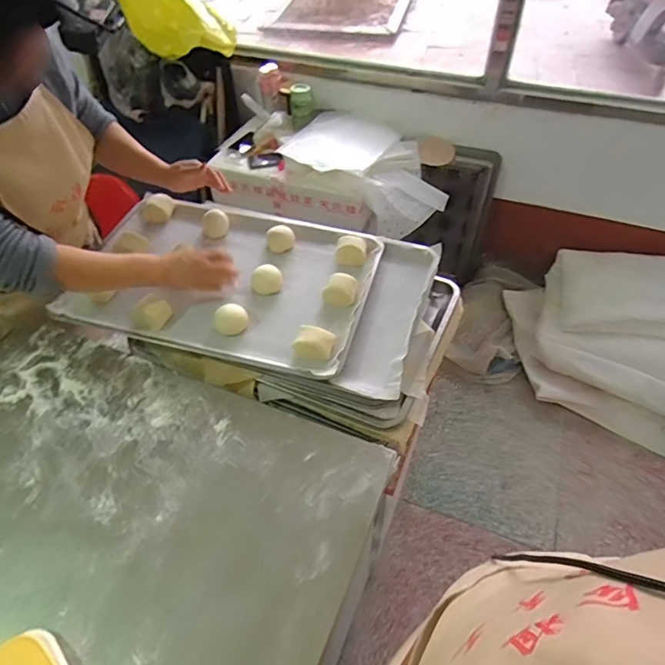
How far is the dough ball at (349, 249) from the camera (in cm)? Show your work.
Edges: (351, 235), (351, 267)
Actual size: about 6.6 cm
Apparent size = 267 - 235 = 32 px
Focal length: about 480 px
Distance = focal length * actual size / apparent size = 480 * 6.6 / 32 = 99.0 cm
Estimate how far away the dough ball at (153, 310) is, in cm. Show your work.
Edges: (133, 312), (173, 312)
Actual size: about 7.4 cm
Apparent size = 173 - 133 = 40 px
Distance = focal length * actual size / apparent size = 480 * 7.4 / 40 = 88.8 cm
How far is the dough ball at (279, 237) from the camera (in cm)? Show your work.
Edges: (266, 237), (295, 237)
Actual size: about 6.3 cm
Apparent size = 295 - 266 = 29 px
Distance = focal length * actual size / apparent size = 480 * 6.3 / 29 = 104.3 cm
